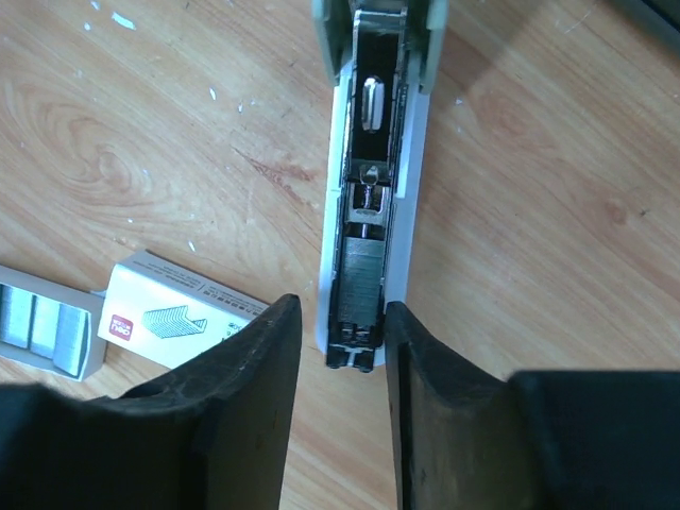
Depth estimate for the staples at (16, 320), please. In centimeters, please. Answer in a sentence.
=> The camera is separated from the staples at (16, 320) by 17.9 centimeters.
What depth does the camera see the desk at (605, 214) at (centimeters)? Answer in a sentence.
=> The desk at (605, 214) lies at roughly 14.6 centimeters from the camera.
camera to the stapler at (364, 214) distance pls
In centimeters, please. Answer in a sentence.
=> The stapler at (364, 214) lies at roughly 12.6 centimeters from the camera.
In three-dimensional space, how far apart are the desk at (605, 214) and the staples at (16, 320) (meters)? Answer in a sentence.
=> The desk at (605, 214) and the staples at (16, 320) sit about 0.218 meters from each other.
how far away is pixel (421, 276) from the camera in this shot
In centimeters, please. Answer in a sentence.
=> The camera sees pixel (421, 276) at a depth of 16.0 centimeters.
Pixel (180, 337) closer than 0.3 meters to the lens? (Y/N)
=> Y
